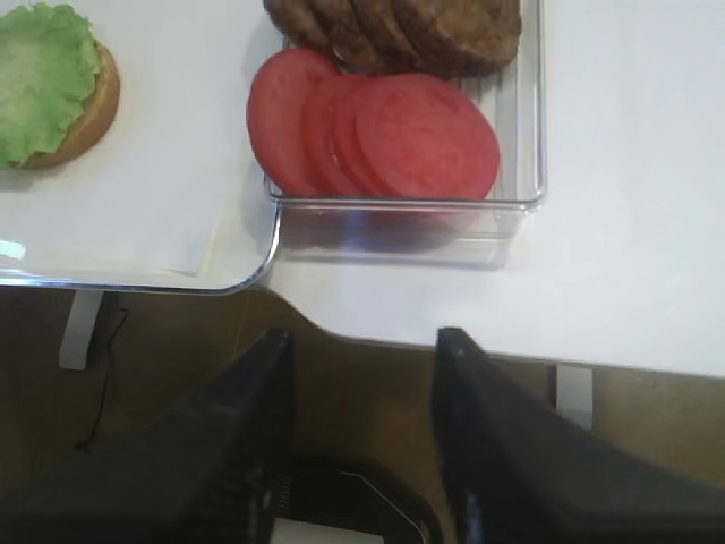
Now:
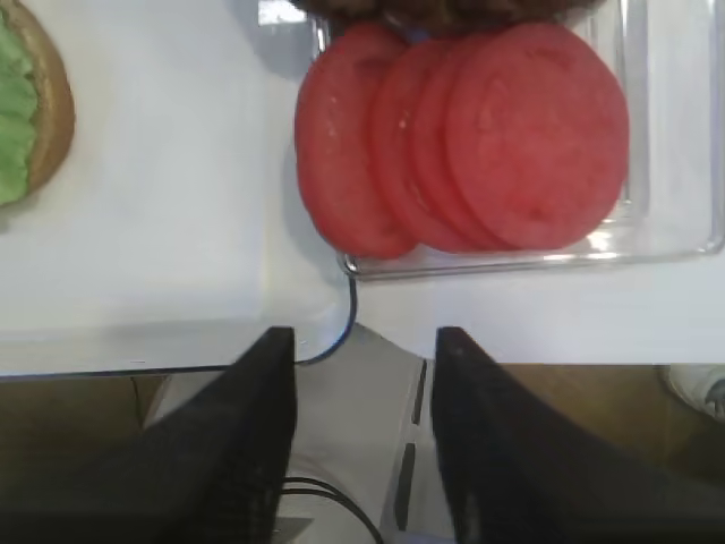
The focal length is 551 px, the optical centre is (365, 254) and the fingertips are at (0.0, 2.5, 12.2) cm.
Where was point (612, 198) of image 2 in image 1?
[482, 194]
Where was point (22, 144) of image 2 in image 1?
[70, 116]
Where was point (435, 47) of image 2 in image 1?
[363, 78]
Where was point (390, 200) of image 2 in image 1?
[312, 150]
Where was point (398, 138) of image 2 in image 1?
[324, 114]
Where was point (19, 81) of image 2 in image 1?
[87, 78]
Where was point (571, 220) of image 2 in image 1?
[449, 194]
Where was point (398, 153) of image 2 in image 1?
[323, 122]
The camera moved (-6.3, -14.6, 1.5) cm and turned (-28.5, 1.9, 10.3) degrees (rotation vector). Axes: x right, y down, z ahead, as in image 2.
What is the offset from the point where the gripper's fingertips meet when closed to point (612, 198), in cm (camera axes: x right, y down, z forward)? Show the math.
Same point in image 1: (482, 194)
Lens distortion: small
Without the rotation = (482, 194) rotated by (28.5, -1.9, -10.3) degrees = (442, -150)
Shift in y = -150 - 198 = -348 px
Pixels from centre = -150 - 254 = -404 px
Depth = (focal length * move down - pixels from centre * move ahead) / shift = (551 * (-14.6) - (-404) * 1.5) / (-348) = (-8044.6 - (-606)) / (-348) = -7438.6 / (-348) = 21.4 cm
Right of the camera = (x - centre x) * depth / focal length = (612 - 365) * 21.4 / 551 = 9.6 cm
Down from the camera = (y - centre y) * depth / focal length = (198 - 254) * 21.4 / 551 = -2.2 cm
Offset = (right, down, depth) - fingertips = (9.6, -2.2, 21.4) - (0.0, 2.5, 12.2) = (9.6, -4.7, 9.2) cm
Between the fingers? no
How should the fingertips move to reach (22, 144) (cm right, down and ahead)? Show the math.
Same point in image 1: (70, 116)
Lens distortion: small
Without the rotation = (70, 116) rotated by (28.5, -1.9, -10.3) degrees = (-98, -172)
Shift in y = -172 - 144 = -316 px
Pixels from centre = -172 - 254 = -426 px
Depth = (focal length * move down - pixels from centre * move ahead) / shift = (551 * (-14.6) - (-426) * 1.5) / (-316) = (-8044.6 - (-639)) / (-316) = -7405.6 / (-316) = 23.4 cm
Right of the camera ~ -14.4 cm
Down from the camera ~ -4.6 cm
Offset = (right, down, depth) - fingertips = (-14.4, -4.6, 23.4) - (0.0, 2.5, 12.2) = (-14.4, -7.1, 11.2) cm
Between the fingers? no
